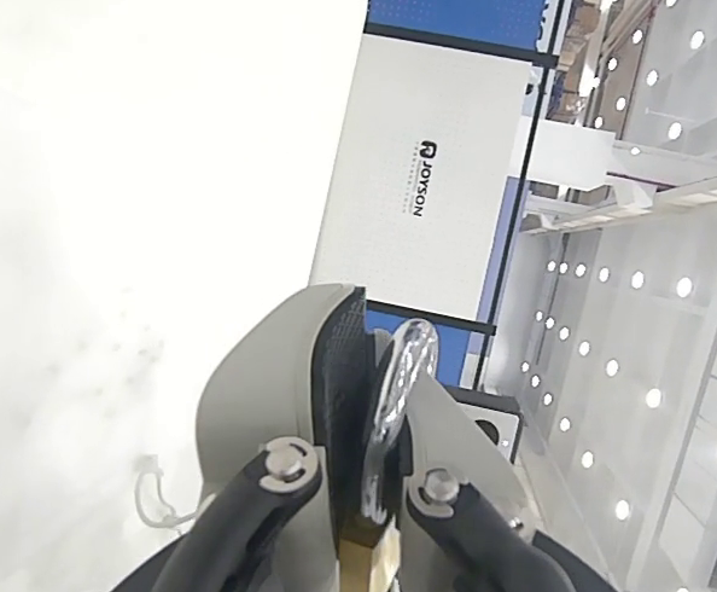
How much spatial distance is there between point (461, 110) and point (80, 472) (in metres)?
2.93

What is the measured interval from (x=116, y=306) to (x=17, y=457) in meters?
0.09

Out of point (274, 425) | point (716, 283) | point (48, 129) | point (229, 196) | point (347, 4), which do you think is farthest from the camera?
point (716, 283)

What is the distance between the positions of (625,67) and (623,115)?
50.4cm

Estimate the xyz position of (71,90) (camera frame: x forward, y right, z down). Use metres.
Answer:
(0.229, -0.111, -0.079)

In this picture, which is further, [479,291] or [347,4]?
[479,291]

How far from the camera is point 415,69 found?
9.800ft

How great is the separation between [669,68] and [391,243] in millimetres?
4456

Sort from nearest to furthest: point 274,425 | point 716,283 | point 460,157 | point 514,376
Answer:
point 274,425 → point 460,157 → point 716,283 → point 514,376

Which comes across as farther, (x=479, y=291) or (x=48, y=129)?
(x=479, y=291)

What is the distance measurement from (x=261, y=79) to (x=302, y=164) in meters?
0.16

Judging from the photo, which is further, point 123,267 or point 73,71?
point 123,267

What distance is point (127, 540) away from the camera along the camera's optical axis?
14.78 inches

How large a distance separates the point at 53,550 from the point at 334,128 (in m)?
0.53

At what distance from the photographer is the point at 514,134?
292.0 centimetres

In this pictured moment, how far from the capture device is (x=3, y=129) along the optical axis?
19.8 centimetres

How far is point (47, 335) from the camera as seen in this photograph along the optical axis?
246mm

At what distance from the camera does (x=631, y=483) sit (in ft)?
18.57

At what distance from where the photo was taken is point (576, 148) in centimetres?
543.3

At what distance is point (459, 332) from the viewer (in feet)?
10.14

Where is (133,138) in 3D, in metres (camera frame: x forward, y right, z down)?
(0.278, -0.105, -0.074)

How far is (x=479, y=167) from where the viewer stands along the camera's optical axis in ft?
9.75

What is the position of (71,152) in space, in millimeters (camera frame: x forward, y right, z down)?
(236, -114, -57)
